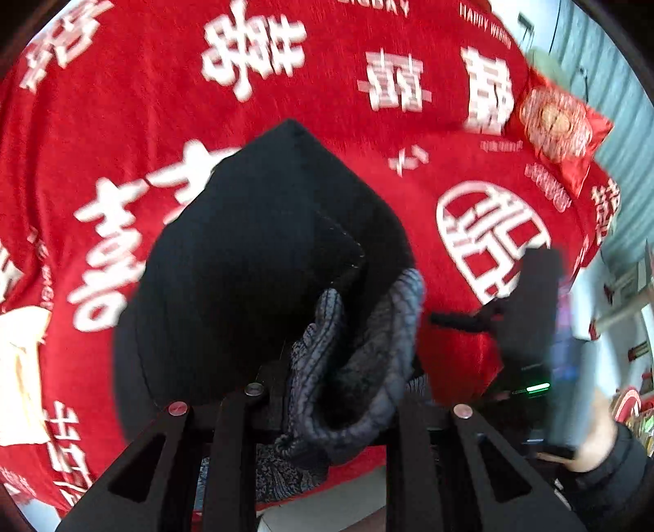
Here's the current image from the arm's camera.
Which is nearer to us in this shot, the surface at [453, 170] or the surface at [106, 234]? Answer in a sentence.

That's the surface at [106, 234].

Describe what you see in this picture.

A black cloth item with a gray knitted part is in front of the gripper, above a bed-like surface covered in red fabric with white Chinese characters, with a red patterned pillow and a person's hand holding a dark device to the right.

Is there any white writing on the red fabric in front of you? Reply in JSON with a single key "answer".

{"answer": "yes"}

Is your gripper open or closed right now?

Your gripper is open, with its two jaws apart.

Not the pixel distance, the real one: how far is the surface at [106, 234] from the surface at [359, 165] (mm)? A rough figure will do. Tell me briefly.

roughly 495 millimetres

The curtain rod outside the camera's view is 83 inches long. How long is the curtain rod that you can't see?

The curtain rod is 83 inches long.

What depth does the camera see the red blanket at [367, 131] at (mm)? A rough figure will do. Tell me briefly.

480 millimetres or so.

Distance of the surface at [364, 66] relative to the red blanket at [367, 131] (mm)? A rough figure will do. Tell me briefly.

approx 155 millimetres

